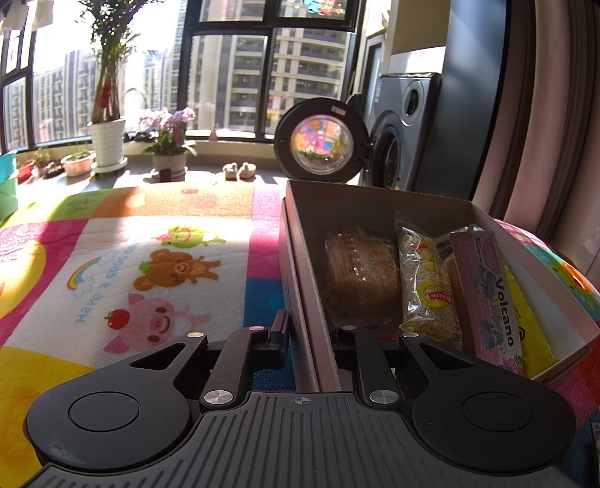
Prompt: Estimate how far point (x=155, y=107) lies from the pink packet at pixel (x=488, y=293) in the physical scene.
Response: 3.05 meters

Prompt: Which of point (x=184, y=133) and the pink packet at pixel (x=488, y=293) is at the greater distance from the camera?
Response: point (x=184, y=133)

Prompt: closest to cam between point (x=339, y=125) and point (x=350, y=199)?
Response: point (x=350, y=199)

